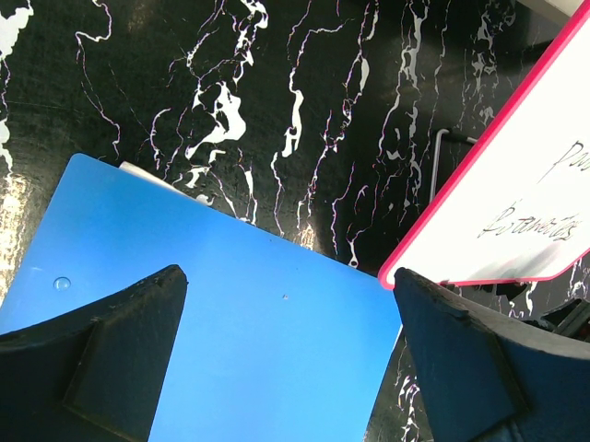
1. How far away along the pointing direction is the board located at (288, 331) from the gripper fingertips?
0.040 meters.
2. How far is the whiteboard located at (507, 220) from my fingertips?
0.242 meters.
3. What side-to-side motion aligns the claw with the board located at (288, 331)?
Left: 0.005 meters.
